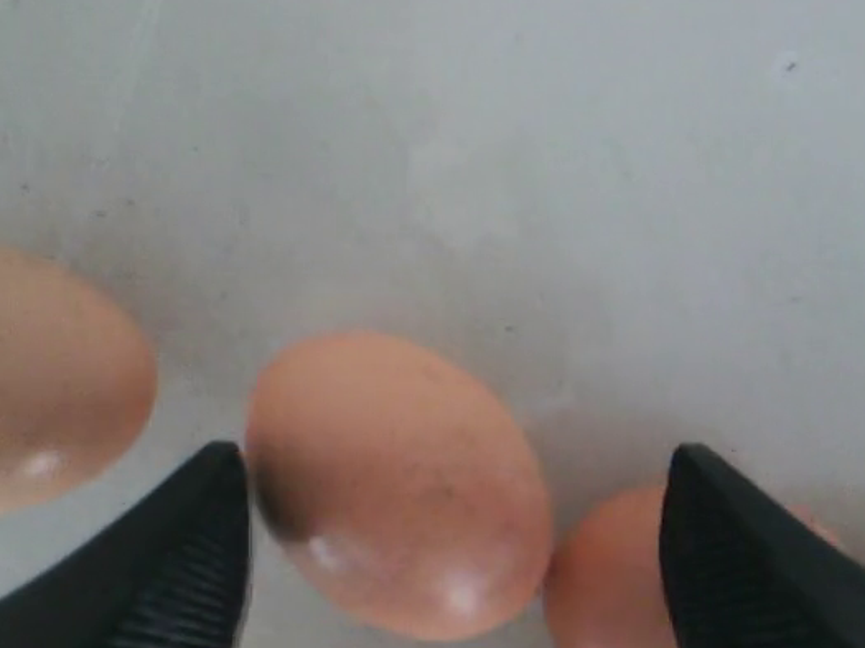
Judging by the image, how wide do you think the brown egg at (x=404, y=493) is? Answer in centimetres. Around 3.8 centimetres.
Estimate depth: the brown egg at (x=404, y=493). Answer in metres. Around 0.113 metres.
